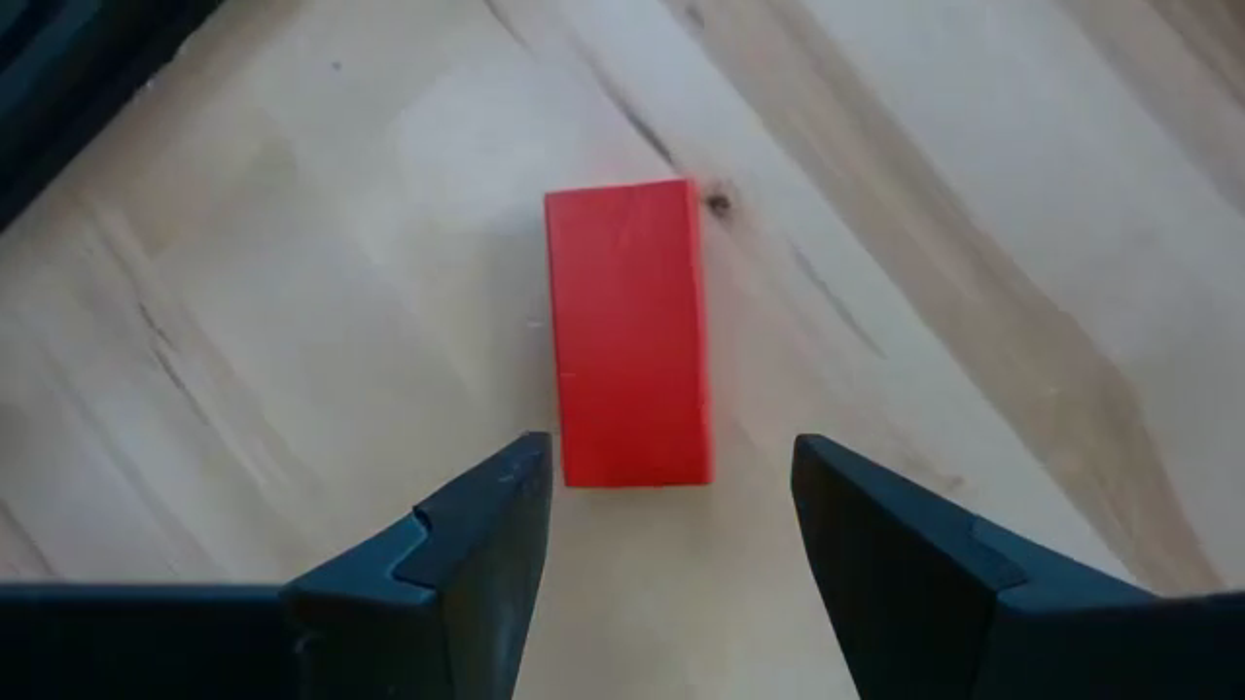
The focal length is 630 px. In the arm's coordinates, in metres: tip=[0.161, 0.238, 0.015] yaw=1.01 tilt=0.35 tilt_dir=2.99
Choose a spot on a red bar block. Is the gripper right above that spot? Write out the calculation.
Red bar block: pixel (627, 333)
Where the gripper would land: (689, 449)
Gap right in the image ≈ -0.012 m
Gap up in the image ≈ 0.023 m
Image right, in the arm's axes = (cos(yaw), sin(yaw)) = (cos(1.01), sin(1.01)) = (0.532, 0.847)
Image up, in the arm's axes = (-sin(yaw), cos(yaw)) = (-0.847, 0.532)
Move = gap right · image right + gap up · image up = -0.012 · (0.532, 0.847) + 0.023 · (-0.847, 0.532) = (-0.026, 0.002) m
New position = tip + move = (0.161, 0.238) + (-0.026, 0.002) = (0.135, 0.240) m
Distance to move = √((-0.026)² + 0.002²) = 0.026 m
Lined up (within 0.02 m)? 0.026 ≥ 0.02, so no
